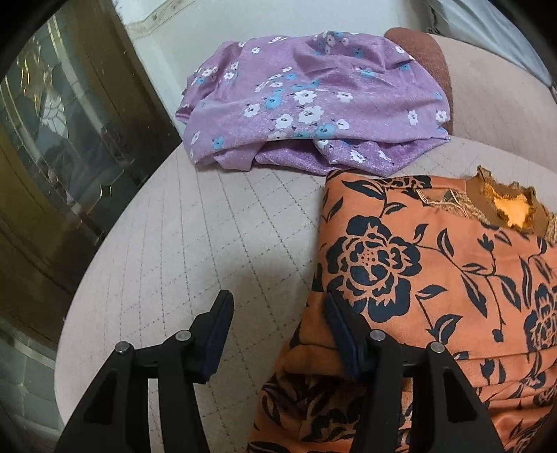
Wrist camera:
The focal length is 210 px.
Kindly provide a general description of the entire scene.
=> Several patterned fabrics lie on a pale, cloth-covered surface, including a purple floral piece towards the back and an orange piece with dark floral motifs on the right. Black gripper fingers extend into view from the lower edge. A dark area with a patterned panel is visible on the left.
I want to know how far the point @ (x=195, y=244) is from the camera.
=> 23.1 cm, roughly.
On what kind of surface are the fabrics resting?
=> The fabrics are resting on a pale, cloth-covered surface that resembles a bed.
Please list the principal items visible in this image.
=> Purple floral fabric, orange floral fabric, pale sheet, black gripper fingers.
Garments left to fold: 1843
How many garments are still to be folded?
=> There are 1843 garments left to fold.
